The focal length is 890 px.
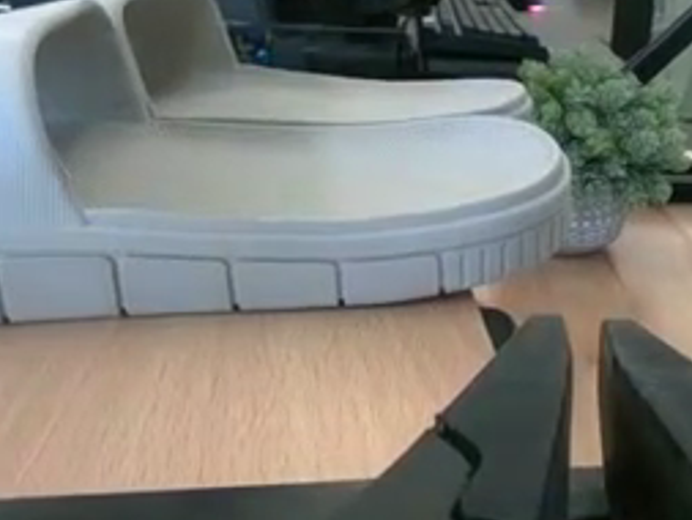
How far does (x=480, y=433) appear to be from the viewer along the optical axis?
0.242ft

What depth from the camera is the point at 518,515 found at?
0.197ft

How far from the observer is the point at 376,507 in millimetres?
63

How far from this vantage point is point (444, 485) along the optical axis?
66 millimetres
